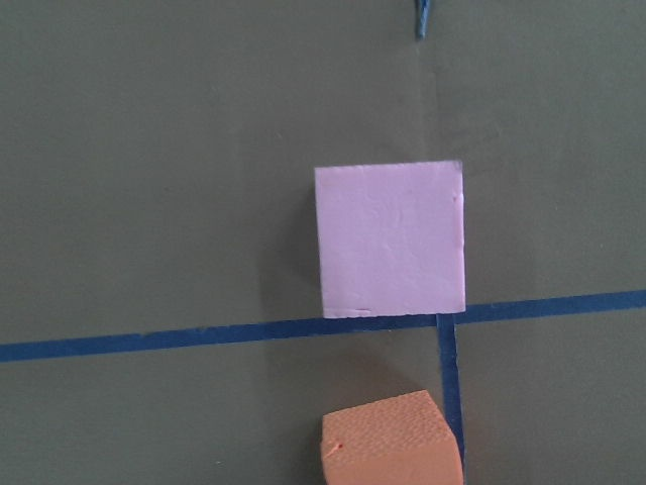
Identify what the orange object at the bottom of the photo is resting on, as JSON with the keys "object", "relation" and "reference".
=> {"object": "orange object", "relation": "on", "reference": "grey surface"}
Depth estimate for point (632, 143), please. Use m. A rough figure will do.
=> 0.25 m
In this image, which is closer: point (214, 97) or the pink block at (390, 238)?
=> The pink block at (390, 238)
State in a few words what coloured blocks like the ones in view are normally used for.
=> Stacking and building
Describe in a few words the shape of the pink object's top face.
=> Roughly square
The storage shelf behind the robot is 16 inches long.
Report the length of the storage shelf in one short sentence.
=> The storage shelf is 16 inches long.
